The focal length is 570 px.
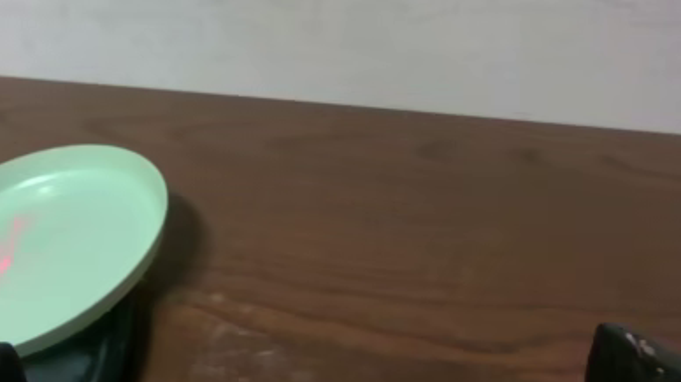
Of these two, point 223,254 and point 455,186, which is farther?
point 455,186

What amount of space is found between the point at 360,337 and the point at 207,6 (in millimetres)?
410

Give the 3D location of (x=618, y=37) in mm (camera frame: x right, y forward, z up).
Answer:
(266, 566, 148)

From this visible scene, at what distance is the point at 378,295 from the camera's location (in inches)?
14.61

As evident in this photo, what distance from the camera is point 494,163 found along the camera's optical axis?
1.759 ft

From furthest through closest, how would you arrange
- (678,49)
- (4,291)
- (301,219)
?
(678,49) > (301,219) > (4,291)

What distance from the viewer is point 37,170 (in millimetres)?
407

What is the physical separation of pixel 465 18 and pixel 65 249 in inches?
16.80

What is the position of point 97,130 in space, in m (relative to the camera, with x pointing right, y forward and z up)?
(-0.243, 0.548, 0.061)

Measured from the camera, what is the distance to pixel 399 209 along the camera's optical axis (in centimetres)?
46.2

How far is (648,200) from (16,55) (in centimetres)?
68.0

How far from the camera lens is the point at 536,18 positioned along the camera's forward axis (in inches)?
22.26

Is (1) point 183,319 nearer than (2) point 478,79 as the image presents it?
Yes

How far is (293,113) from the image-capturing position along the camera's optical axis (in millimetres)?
612

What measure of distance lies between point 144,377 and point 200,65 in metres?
0.410

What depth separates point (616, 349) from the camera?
92 mm

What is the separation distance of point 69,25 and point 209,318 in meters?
0.447

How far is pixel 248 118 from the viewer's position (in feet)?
1.945

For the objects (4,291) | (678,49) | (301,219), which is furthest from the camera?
(678,49)

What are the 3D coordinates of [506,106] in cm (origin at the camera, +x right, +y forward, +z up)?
(17.3, 61.5, 9.0)

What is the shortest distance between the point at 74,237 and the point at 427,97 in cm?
39.2

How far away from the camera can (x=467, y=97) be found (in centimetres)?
61.4
